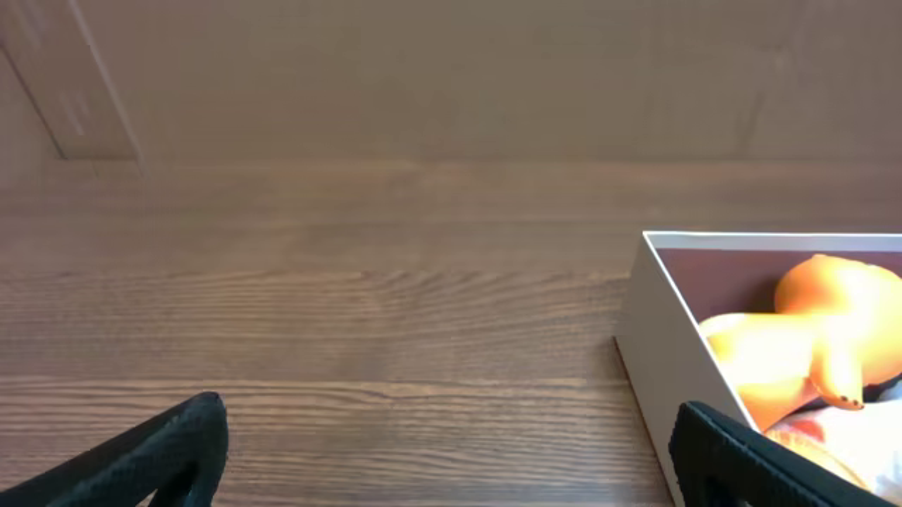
What lateral correction lines the TCP up with the orange toy located at column 819, row 349 in cm?
Right: 17.9cm
how much further does the gripper need to advance to be level with the orange toy located at column 819, row 349
(in cm)
10.8cm
